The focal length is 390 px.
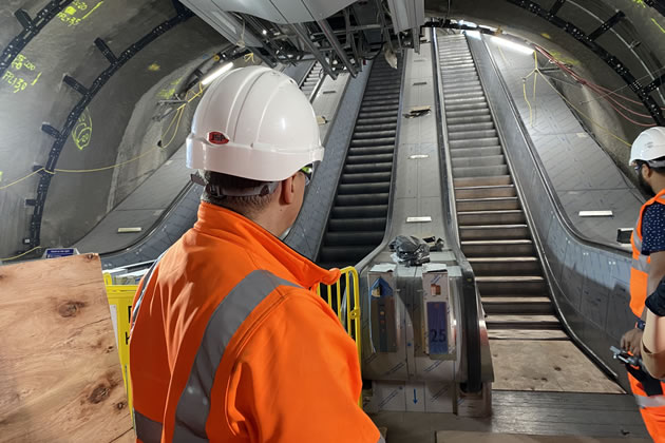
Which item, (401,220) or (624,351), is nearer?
(624,351)

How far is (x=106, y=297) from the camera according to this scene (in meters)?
1.33

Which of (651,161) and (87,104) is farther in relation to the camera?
(87,104)

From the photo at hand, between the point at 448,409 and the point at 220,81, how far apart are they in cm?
347

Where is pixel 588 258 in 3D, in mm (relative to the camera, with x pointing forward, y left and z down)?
(4461, -2903, 425)

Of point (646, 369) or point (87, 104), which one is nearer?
point (646, 369)

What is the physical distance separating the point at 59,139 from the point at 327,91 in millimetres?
6484

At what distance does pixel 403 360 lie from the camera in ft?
11.6

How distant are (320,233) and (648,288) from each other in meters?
5.66

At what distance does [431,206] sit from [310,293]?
5871 millimetres

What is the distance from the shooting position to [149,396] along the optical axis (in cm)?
100

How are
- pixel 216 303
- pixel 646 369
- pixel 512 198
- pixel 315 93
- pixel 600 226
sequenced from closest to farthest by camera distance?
pixel 216 303
pixel 646 369
pixel 600 226
pixel 512 198
pixel 315 93

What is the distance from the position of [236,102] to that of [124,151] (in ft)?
26.6

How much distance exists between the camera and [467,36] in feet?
45.6

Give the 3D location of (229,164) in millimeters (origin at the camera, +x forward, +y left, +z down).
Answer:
(1032, 270, -151)

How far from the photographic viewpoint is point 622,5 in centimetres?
470

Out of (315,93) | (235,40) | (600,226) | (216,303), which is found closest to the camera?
(216,303)

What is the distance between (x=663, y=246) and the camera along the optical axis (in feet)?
5.79

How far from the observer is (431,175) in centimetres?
730

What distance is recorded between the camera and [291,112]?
3.60ft

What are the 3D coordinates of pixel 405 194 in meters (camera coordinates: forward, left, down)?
(6.88, -1.28, -0.47)

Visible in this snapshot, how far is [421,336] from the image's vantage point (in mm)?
3488

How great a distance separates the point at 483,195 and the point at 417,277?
432 cm
